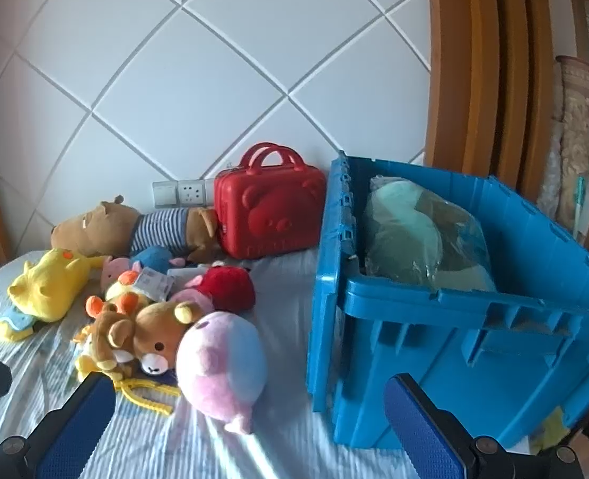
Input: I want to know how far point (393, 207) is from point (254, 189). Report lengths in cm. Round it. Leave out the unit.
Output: 42
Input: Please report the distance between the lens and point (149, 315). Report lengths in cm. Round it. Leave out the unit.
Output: 44
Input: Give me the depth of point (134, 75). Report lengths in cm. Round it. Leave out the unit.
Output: 80
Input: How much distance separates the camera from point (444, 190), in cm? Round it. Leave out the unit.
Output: 75
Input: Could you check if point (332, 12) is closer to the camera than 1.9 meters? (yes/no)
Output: Yes
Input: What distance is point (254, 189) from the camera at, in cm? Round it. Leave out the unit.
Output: 78
